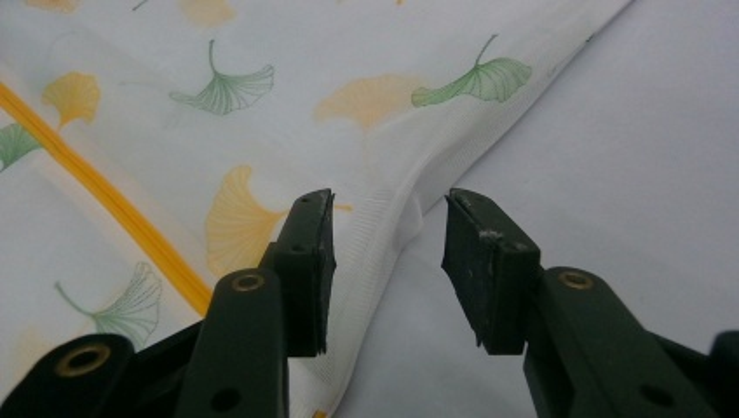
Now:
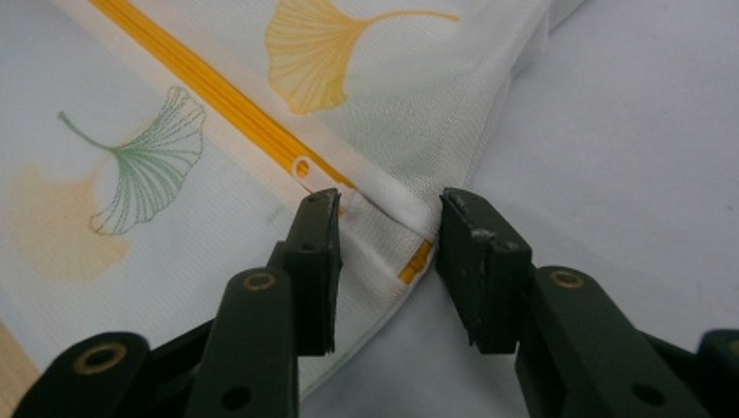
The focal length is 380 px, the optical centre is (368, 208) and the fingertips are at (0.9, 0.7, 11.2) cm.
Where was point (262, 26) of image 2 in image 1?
[204, 215]
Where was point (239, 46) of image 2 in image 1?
[192, 225]
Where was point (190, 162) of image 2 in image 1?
[149, 330]
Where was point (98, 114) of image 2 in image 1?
[83, 283]
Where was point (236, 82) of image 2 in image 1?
[187, 258]
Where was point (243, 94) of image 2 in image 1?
[192, 269]
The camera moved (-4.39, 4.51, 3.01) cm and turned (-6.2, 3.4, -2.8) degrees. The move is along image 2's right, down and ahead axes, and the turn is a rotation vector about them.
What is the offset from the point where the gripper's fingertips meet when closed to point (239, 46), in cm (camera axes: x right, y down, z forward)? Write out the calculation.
Same point in image 1: (192, 225)
Lens distortion: small
Corrected for the turn = (192, 225) rotated by (6.2, -3.4, 2.8) degrees = (164, 174)
Shift in y = 174 - 46 = 128 px
Pixels from centre = 174 - 208 = -34 px
Depth = (focal length * move down - pixels from centre * move ahead) / shift = (380 * 4.51 - (-34) * 3.01) / 128 = (1713.8 - (-102.34)) / 128 = 1816.14 / 128 = 14.2 cm
Right of the camera = (x - centre x) * depth / focal length = (239 - 368) * 14.2 / 380 = -4.8 cm
Down from the camera = (y - centre y) * depth / focal length = (46 - 208) * 14.2 / 380 = -6.1 cm
From the fingertips = (right, down, depth) - fingertips = (-4.8, -6.1, 14.2) - (0.9, 0.7, 11.2) = (-5.7, -6.8, 3.0) cm
Between the fingers? no
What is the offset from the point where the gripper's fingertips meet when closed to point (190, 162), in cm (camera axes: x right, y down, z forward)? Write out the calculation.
Same point in image 1: (149, 330)
Lens distortion: small
Corrected for the turn = (149, 330) rotated by (6.2, -3.4, 2.8) degrees = (120, 278)
Shift in y = 278 - 162 = 116 px
Pixels from centre = 278 - 208 = 70 px
Depth = (focal length * move down - pixels from centre * move ahead) / shift = (380 * 4.51 - 70 * 3.01) / 116 = (1713.8 - 210.7) / 116 = 1503.1 / 116 = 13.0 cm
Right of the camera = (x - centre x) * depth / focal length = (190 - 368) * 13.0 / 380 = -6.1 cm
Down from the camera = (y - centre y) * depth / focal length = (162 - 208) * 13.0 / 380 = -1.6 cm
From the fingertips = (right, down, depth) - fingertips = (-6.1, -1.6, 13.0) - (0.9, 0.7, 11.2) = (-7.0, -2.3, 1.8) cm
Between the fingers? no
